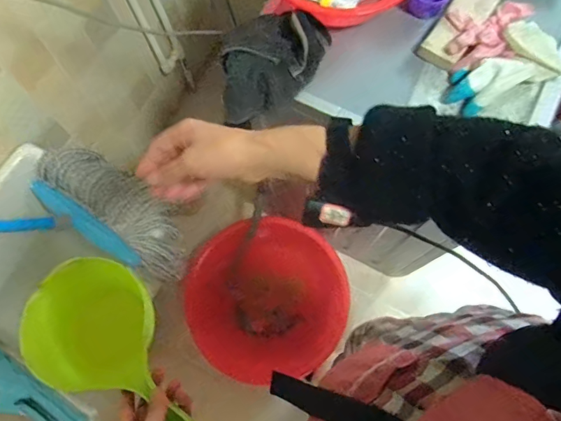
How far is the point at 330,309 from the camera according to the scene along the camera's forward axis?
55.14 inches

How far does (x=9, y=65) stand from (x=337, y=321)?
1.079 meters

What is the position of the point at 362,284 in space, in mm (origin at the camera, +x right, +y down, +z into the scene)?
(279, 252, 1544)

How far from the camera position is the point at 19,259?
3.826 feet

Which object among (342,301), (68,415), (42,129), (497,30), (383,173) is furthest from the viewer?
(342,301)

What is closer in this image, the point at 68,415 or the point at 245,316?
the point at 68,415

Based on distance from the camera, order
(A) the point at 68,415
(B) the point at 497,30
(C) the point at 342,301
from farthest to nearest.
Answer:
(C) the point at 342,301
(A) the point at 68,415
(B) the point at 497,30

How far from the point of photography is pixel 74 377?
0.586 meters

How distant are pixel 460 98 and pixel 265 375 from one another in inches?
40.29

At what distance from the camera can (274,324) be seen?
1.430m

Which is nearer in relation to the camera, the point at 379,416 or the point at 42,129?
the point at 379,416

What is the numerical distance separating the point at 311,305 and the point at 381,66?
88.4cm

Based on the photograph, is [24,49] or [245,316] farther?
[245,316]

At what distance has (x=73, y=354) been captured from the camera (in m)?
0.593

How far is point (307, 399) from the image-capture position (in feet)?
1.736

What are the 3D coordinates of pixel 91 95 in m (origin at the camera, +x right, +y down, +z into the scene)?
(-0.515, -0.314, 1.239)

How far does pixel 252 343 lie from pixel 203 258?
308mm

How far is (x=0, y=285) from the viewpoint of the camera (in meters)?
1.156

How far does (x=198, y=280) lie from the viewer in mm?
1376

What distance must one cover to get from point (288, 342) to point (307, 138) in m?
1.111

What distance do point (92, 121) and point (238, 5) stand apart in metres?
0.530

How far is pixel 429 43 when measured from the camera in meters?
0.698

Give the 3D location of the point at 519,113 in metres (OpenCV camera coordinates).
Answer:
(0.362, -0.146, 0.684)
